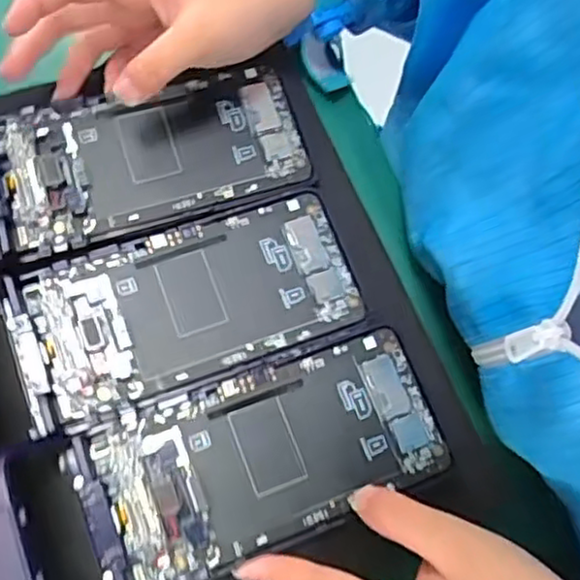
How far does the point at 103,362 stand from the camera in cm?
32.2

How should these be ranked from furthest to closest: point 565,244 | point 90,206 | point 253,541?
point 90,206
point 253,541
point 565,244

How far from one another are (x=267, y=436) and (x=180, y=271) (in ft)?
0.299

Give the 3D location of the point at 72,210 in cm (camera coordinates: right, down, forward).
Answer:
(-11.0, -4.0, 34.0)

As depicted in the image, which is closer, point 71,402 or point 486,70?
point 486,70

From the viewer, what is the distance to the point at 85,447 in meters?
0.312

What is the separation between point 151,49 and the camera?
31.5cm

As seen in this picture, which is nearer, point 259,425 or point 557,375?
point 557,375

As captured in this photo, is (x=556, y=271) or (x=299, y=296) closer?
(x=556, y=271)

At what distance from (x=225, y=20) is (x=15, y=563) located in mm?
253

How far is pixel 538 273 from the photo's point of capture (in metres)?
0.255

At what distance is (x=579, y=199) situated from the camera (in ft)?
0.786

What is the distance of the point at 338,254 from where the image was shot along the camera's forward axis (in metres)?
0.353

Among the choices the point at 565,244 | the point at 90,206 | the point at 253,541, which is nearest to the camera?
the point at 565,244

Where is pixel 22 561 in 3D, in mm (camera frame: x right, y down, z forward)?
(-104, 105, 265)

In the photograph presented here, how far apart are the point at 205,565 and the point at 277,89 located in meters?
0.243

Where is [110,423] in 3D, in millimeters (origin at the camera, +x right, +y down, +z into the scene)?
(-83, 62, 316)

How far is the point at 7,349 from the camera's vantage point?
33.2cm

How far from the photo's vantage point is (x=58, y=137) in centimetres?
34.7

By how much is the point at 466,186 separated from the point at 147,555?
0.211 m

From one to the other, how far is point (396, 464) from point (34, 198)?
0.723 feet

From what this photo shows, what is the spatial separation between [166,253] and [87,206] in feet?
0.154

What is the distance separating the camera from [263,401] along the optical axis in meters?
0.327
